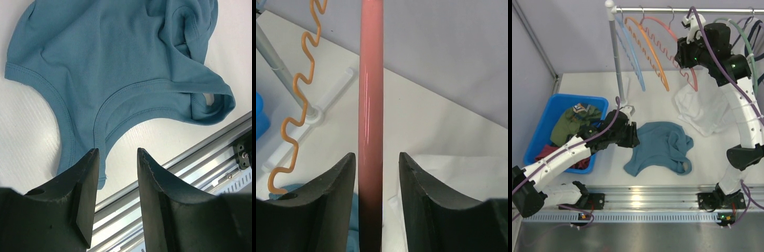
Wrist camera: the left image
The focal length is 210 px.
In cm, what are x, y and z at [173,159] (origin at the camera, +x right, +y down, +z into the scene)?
(8.4, 6.0, 37.3)

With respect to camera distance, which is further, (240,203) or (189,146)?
(189,146)

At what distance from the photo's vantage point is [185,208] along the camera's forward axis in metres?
0.045

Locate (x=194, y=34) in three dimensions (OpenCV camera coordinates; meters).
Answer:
(0.096, -0.129, 0.293)

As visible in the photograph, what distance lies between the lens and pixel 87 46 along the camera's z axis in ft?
0.813

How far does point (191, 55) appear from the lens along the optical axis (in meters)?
0.320

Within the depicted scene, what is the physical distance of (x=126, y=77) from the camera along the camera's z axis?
0.281 metres

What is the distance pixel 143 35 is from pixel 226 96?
18.0cm

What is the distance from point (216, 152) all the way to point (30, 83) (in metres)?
0.357

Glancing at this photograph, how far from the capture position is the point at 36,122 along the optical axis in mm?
266

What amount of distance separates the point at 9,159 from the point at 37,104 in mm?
82

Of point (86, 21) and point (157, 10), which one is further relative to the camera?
point (157, 10)

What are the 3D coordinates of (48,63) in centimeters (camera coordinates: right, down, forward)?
(-9.3, -7.5, 24.0)

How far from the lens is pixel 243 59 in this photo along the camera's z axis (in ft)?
1.294

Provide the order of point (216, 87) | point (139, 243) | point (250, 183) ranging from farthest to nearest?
point (250, 183)
point (139, 243)
point (216, 87)

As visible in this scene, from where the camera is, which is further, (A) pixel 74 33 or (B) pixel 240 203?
(A) pixel 74 33

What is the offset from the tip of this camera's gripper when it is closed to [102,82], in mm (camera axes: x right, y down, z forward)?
(-25, -78, 126)

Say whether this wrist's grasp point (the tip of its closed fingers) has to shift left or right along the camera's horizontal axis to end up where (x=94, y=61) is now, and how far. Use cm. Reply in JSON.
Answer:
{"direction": "left", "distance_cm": 3.4}

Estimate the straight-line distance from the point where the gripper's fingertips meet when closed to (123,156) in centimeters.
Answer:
18.3

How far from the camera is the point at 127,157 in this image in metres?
0.333

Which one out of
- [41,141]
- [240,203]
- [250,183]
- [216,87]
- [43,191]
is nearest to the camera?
[240,203]

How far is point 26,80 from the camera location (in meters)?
0.240

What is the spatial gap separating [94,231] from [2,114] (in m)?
0.231

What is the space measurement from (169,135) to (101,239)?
20.9 centimetres

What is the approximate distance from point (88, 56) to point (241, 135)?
1.146ft

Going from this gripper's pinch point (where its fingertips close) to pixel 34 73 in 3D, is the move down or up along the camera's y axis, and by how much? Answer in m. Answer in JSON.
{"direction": "up", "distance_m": 0.083}

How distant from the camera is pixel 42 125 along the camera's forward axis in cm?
27.0
